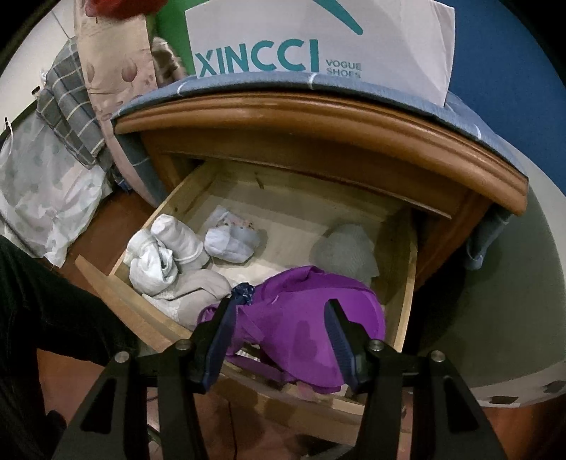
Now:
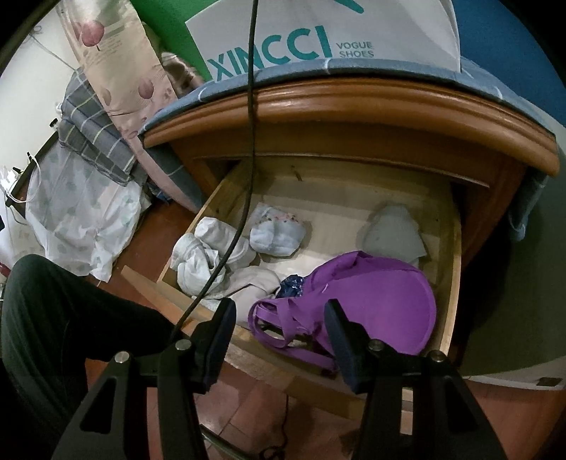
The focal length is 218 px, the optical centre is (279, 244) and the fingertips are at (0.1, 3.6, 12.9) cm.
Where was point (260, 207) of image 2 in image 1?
[218, 210]
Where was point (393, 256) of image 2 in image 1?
[345, 273]
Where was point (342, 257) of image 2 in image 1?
[295, 270]
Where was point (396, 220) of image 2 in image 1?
[352, 238]
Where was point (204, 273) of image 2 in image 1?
[156, 272]
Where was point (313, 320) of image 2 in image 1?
[261, 330]
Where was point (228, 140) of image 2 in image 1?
[197, 139]
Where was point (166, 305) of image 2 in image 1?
[113, 299]
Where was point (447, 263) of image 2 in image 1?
[399, 285]
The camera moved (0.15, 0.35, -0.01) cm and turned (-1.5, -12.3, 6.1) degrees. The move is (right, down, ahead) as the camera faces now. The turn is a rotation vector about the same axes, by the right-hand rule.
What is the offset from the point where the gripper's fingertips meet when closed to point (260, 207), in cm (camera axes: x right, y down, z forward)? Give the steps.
Match in image 1: (218, 210)
Lens distortion: small
With the camera's turn undone = (218, 210) rotated by (1.5, 12.3, -6.1) degrees = (263, 210)
Disparity in x = 263 - 260 = 3 px, too small to triangulate
Depth by eye ≈ 37.6 cm
Right of the camera = (x - centre x) × depth / focal length = (260 - 279) × 37.6 / 218 = -3.3 cm
Down from the camera = (y - centre y) × depth / focal length = (207 - 244) × 37.6 / 218 = -6.4 cm
Offset = (right, down, depth) - fingertips = (-3.3, -6.4, 37.6) - (0.1, 3.6, 12.9) = (-3.4, -10.0, 24.7) cm
Between the fingers? no
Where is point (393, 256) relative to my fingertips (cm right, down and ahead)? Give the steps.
Match in image 1: (345, 273)
Lens distortion: too large to triangulate
Depth by eye ≈ 23.3 cm
Right of the camera ≈ 13.6 cm
Down from the camera ≈ 1.4 cm
Offset = (right, down, depth) - fingertips = (13.6, 1.4, 23.3) - (0.1, 3.6, 12.9) = (13.5, -2.2, 10.4) cm
Between the fingers? no
